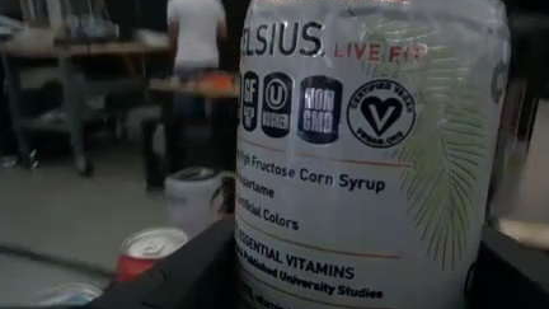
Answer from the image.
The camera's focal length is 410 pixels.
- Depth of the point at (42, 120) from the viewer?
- About 3.38 metres.
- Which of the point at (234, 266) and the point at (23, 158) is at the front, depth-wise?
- The point at (234, 266).
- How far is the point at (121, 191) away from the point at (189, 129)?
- About 0.67 metres.
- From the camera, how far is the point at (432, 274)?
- About 0.07 metres.
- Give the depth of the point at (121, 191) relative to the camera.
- About 3.08 metres.
